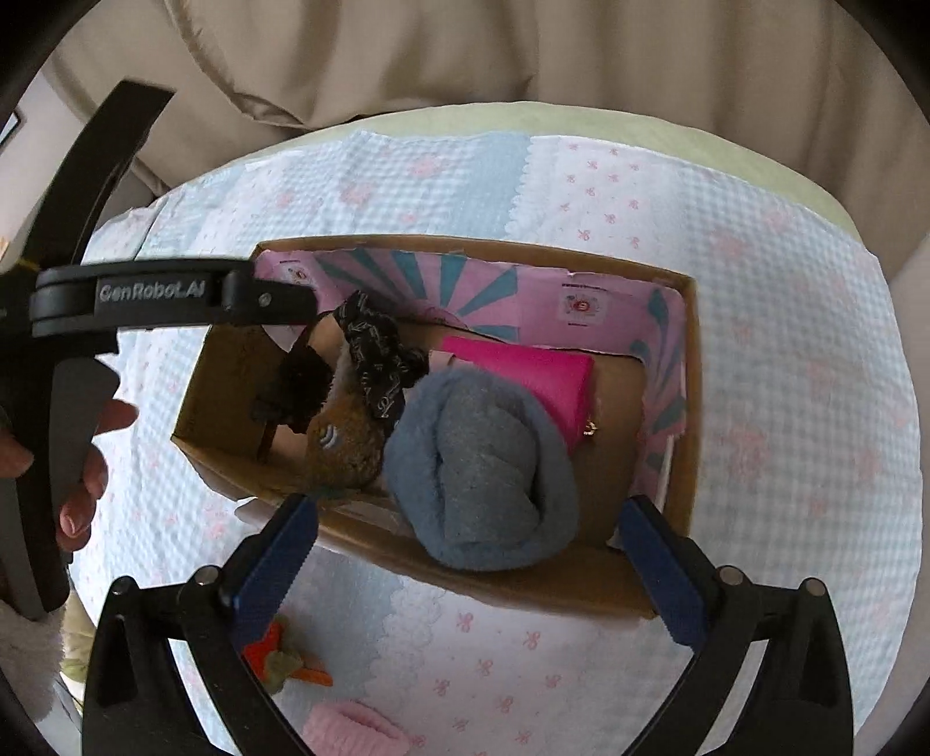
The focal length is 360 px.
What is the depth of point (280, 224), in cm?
39.3
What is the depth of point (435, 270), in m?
0.211
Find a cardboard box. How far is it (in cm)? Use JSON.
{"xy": [589, 578], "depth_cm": 13.5}
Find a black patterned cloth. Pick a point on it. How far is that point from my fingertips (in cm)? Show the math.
Where the fingertips would meet: pixel (469, 493), depth ≈ 12.9 cm
Black patterned cloth: pixel (389, 368), depth ≈ 22.2 cm
Forward = object depth − fingertip depth = 22.2 − 12.9 = 9.3 cm
Right of the fingertips ≈ -4.9 cm
Down from the fingertips ≈ -5.2 cm
Distance = √(forward² + right² + down²) = √(9.3² + (-4.9)² + (-5.2)²) = 11.7 cm
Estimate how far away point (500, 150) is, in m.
0.359
